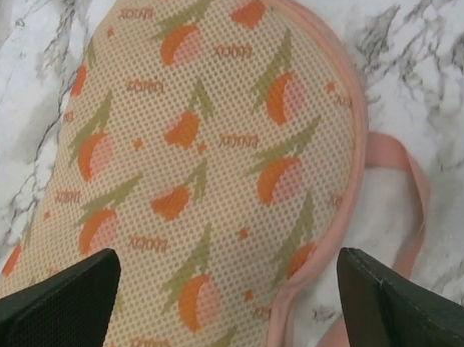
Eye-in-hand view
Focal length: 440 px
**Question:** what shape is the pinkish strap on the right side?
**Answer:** it's a long, thin, flat strip that bends into a curve.

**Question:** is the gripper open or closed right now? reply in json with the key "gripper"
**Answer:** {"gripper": "open"}

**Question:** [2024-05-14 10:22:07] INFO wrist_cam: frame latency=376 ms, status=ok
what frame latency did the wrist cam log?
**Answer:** 376 ms

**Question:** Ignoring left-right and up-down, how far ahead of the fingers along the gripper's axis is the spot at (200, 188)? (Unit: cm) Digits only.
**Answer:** 7.7

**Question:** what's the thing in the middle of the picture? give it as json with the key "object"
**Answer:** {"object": "patterned fabric item, maybe an apron"}

